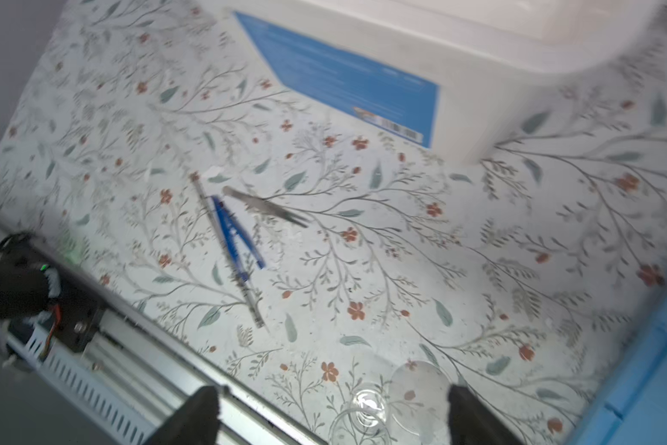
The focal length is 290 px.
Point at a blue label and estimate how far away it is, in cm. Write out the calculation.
Pixel: (389, 98)
Opposite edges: (250, 38), (433, 116)
Size in the image = √((433 − 250)² + (116 − 38)²) = 199 px
Actual size ≈ 17.0 cm
Depth = focal length × actual size ÷ size in the image = 290 × 17.0 ÷ 199 = 24.8 cm
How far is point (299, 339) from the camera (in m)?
0.302
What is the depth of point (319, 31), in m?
0.189
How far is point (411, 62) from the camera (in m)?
0.176
